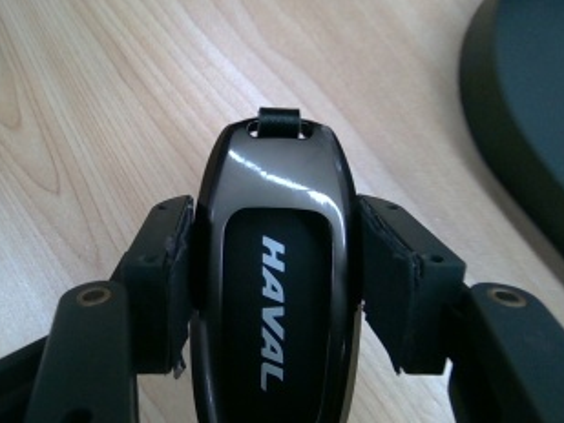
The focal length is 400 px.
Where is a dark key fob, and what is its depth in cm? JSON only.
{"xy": [274, 327], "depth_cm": 8.4}
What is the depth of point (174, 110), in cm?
18.7
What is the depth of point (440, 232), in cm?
17.0
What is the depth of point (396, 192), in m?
0.174
